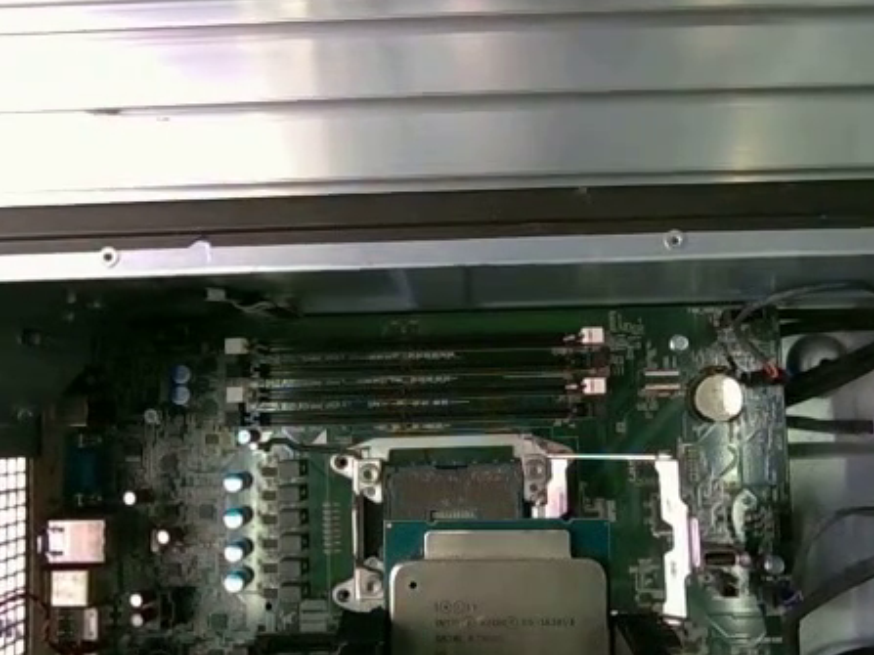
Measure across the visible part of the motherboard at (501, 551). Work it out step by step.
Real size ≈ 30.1 cm
Opposite edges: (47, 554), (788, 550)
Apparent size = √((788 - 47)² + (554 - 550)²) = 741 px
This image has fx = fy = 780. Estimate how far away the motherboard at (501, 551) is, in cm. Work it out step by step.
Distance = focal length × real size / apparent size = 780 × 30.1 / 741 = 31.7 cm
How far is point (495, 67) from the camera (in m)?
0.365
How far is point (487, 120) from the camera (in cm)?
36.3
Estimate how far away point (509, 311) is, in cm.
33.4
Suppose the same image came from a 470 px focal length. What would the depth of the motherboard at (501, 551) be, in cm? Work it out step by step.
Distance = focal length × real size / apparent size = 470 × 30.1 / 741 = 19.1 cm
